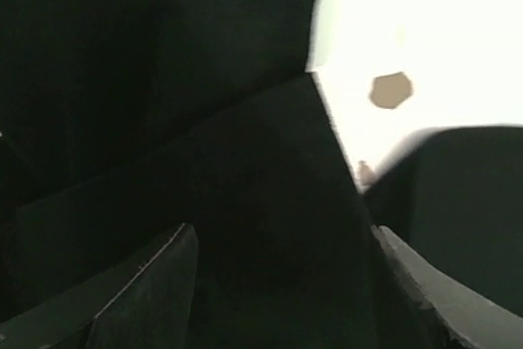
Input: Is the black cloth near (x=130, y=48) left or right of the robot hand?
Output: left
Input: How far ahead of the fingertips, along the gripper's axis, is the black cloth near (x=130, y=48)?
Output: 3.6 cm
